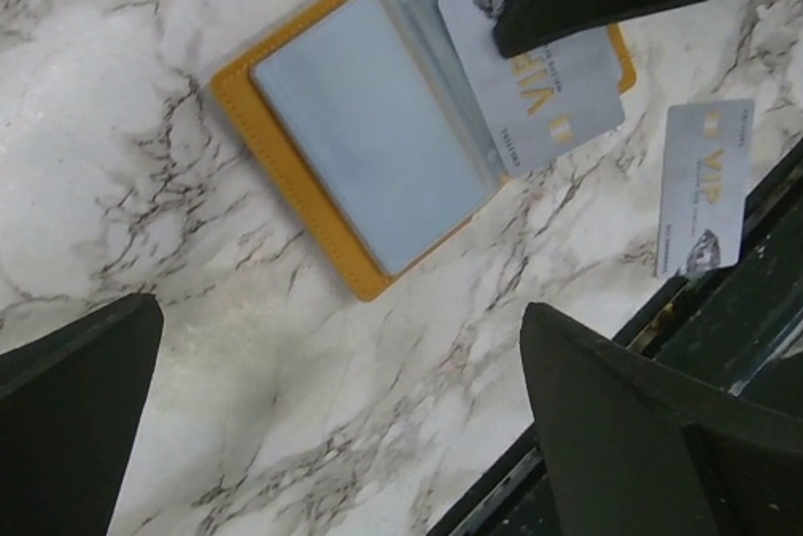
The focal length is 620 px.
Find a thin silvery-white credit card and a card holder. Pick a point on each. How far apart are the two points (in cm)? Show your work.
Thin silvery-white credit card: pixel (708, 142), depth ≈ 30.1 cm
Card holder: pixel (350, 102), depth ≈ 22.1 cm
Offset across the image ≈ 17.3 cm
Depth offset = 30.1 - 22.1 = 8.0 cm
Distance = √(offset across the image² + depth offset²) = √(17.3² + 8.0²) = 19.1 cm
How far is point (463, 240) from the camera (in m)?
0.269
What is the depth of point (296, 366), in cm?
25.8
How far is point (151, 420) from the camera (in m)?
0.243
